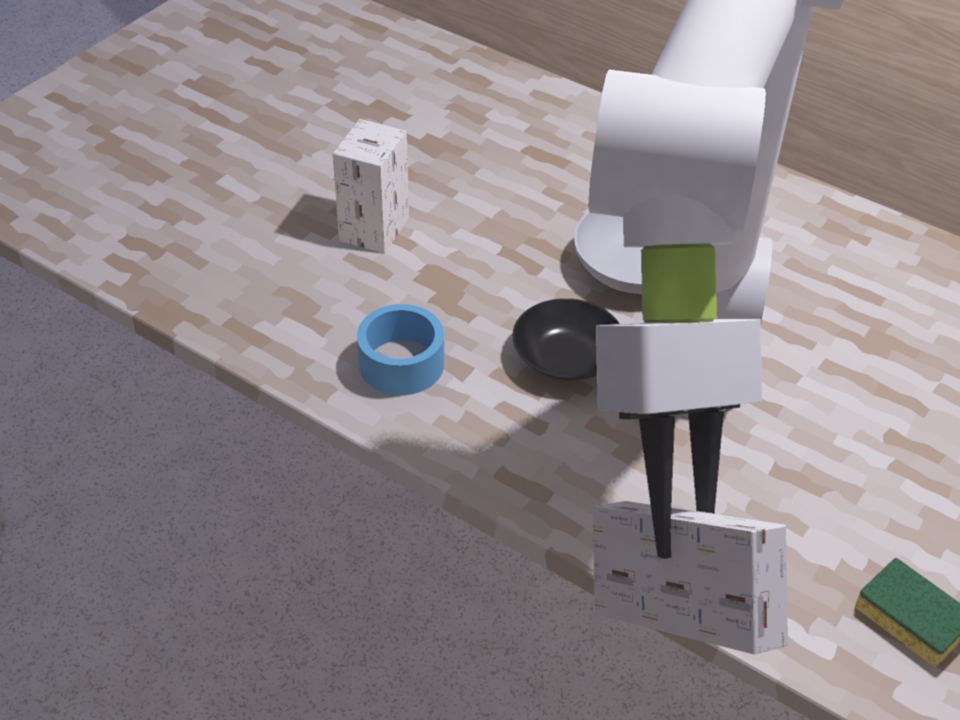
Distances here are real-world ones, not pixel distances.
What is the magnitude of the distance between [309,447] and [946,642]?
1475 millimetres

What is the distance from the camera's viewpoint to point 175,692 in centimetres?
216.3

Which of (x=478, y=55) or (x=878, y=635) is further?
(x=478, y=55)

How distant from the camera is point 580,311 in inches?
61.55

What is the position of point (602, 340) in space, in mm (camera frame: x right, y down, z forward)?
(90, -14, 1002)

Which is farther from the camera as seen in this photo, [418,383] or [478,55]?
[478,55]

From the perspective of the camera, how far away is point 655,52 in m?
2.09

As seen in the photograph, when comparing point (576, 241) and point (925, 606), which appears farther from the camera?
point (576, 241)

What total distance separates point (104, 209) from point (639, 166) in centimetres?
94.2

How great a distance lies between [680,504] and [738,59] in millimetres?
543

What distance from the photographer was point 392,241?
167.4 cm

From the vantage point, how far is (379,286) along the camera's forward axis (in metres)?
1.62

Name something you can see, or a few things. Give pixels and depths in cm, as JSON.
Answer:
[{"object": "sponge", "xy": [912, 611], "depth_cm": 127.7}]

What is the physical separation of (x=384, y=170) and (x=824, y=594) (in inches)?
26.86

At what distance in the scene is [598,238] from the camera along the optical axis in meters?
1.66

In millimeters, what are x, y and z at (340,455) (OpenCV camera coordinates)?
(-257, 176, 2510)

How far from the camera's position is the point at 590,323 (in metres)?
1.56

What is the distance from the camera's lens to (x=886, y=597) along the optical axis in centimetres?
128.7
